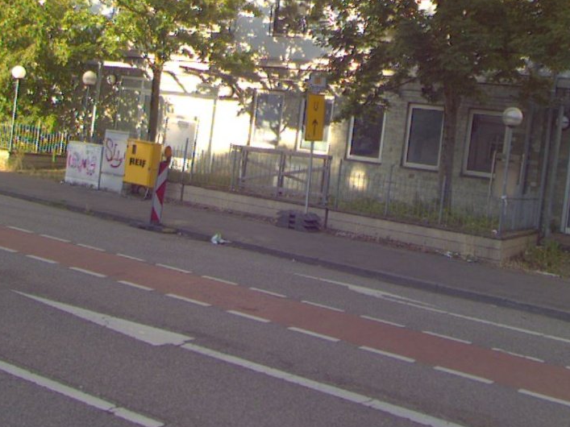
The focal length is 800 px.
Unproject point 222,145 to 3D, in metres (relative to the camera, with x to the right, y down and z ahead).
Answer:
(-1.89, -1.98, 23.77)

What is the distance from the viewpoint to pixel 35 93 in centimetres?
2250

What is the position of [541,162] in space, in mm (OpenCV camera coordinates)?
(6224, -1217, 19581)

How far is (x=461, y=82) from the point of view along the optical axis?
14.4 metres

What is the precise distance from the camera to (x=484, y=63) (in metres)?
14.0

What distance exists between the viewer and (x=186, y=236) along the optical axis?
14119 millimetres

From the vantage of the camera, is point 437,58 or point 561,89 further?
point 561,89

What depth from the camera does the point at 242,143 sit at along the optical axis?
77.1ft

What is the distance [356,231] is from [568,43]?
529cm

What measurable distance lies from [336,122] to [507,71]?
155 inches

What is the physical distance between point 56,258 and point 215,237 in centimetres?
462

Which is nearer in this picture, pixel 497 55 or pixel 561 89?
pixel 497 55

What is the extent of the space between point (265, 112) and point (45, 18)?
7262 millimetres

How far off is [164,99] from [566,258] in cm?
1328

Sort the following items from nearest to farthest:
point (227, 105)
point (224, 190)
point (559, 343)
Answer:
point (559, 343), point (224, 190), point (227, 105)

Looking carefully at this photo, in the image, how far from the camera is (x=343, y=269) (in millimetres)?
12581

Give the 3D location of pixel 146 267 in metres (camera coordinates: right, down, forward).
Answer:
(-1.68, 0.63, 9.62)

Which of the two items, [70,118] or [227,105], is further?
[70,118]

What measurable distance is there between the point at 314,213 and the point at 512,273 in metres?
4.15

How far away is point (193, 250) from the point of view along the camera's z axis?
12.3 meters

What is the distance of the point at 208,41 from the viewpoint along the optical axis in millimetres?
19232

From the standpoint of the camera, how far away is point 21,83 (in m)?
22.0

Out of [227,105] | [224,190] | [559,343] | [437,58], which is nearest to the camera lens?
[559,343]
